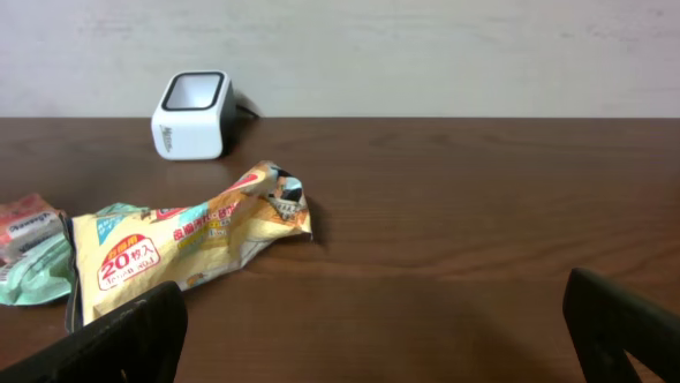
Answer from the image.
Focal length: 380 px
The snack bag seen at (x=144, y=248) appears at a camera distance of 25.4 cm.
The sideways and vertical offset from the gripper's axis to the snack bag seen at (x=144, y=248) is 15.2 cm left and 8.1 cm down.
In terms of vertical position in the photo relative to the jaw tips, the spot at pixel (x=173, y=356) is further down.
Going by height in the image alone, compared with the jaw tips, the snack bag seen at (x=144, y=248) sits higher.
